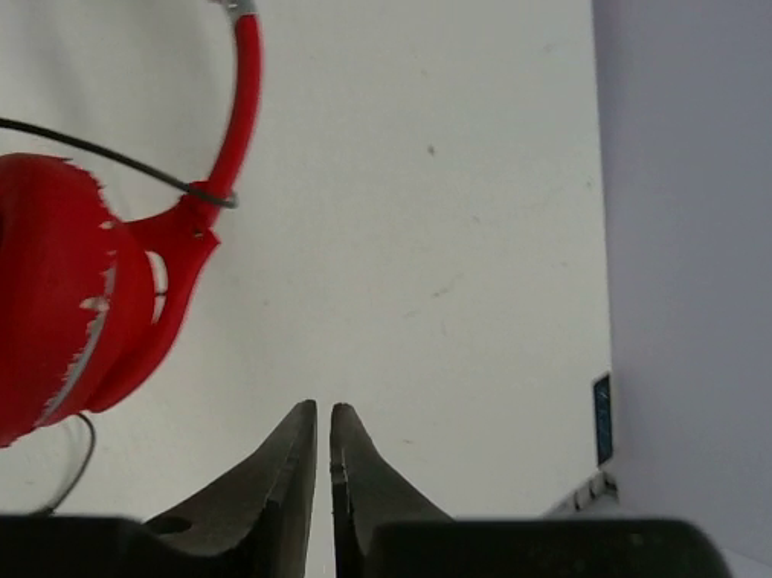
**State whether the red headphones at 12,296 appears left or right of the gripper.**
Left!

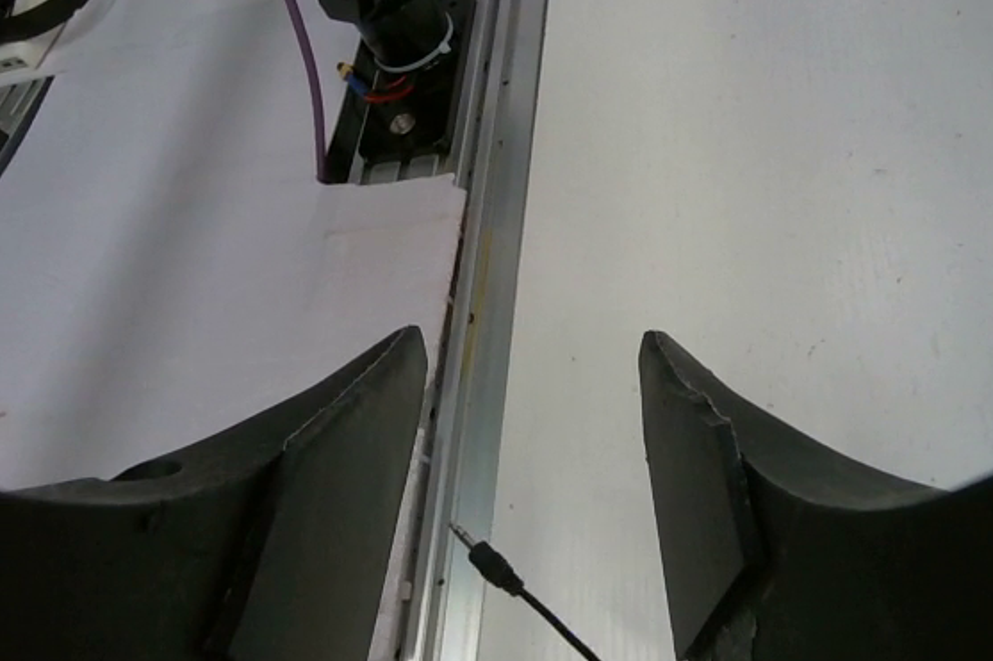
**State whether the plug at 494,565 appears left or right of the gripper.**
Left!

